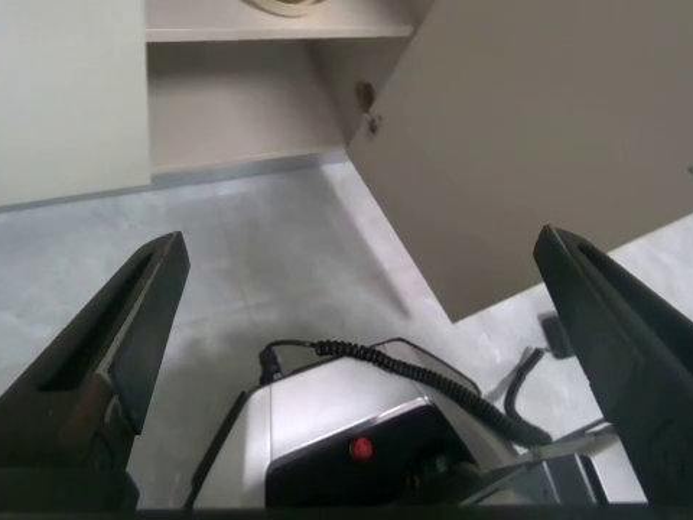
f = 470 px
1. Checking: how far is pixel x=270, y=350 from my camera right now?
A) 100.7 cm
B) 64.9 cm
B) 64.9 cm
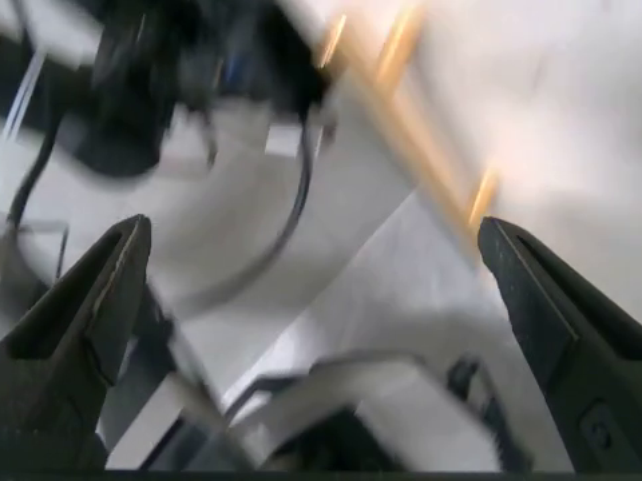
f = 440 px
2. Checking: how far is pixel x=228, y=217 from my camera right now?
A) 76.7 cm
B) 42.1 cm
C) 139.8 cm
A) 76.7 cm
